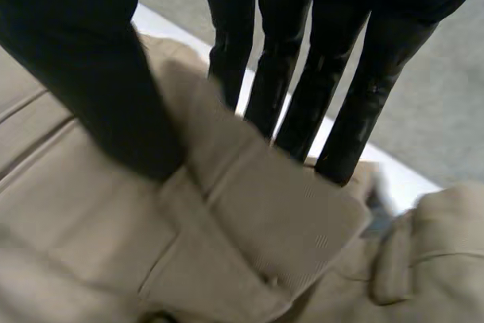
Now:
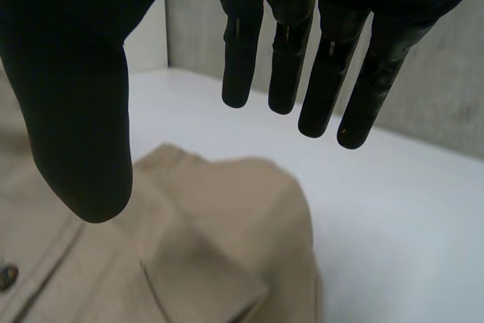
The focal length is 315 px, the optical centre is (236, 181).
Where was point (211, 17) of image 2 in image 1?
out of view
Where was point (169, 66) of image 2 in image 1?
out of view
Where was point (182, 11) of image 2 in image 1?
out of view
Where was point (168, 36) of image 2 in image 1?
out of view
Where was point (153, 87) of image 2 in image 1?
out of view
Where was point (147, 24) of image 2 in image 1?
out of view
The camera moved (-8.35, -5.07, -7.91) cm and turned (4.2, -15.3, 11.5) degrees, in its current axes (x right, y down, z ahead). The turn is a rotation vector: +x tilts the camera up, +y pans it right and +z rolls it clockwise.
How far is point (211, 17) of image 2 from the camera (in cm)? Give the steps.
In image 1: out of view, so can't triangulate
Estimated depth ≈ 80.6 cm
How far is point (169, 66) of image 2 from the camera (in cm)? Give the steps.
In image 1: out of view, so can't triangulate
Estimated depth ≈ 96.7 cm
